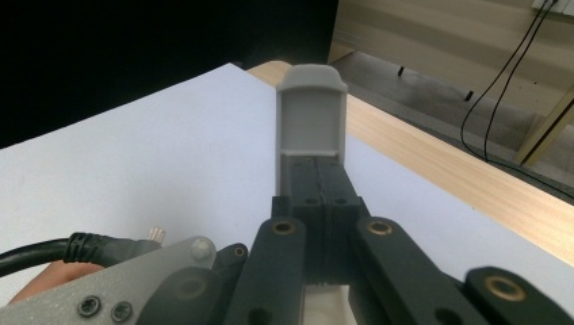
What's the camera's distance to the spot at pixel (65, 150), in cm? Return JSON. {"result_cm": 32.9}
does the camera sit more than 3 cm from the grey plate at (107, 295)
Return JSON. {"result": true}
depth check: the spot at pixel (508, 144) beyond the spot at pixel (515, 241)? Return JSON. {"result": true}
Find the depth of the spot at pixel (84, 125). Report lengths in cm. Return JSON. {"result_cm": 36.4}
